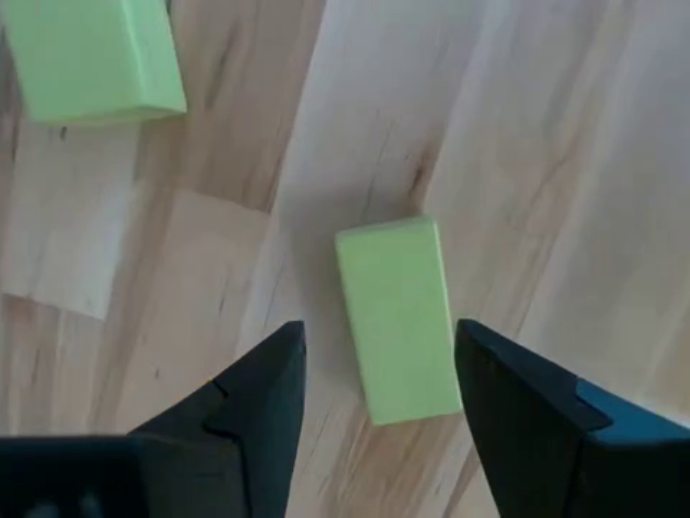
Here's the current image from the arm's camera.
Along the approach axis only, how far from the fingertips to the light green bar block near column 398, row 338 in cm? 2.7 centimetres
how far is the light green bar block near column 398, row 338 off the gripper centerline, left or right in cm? right: 0.6 centimetres
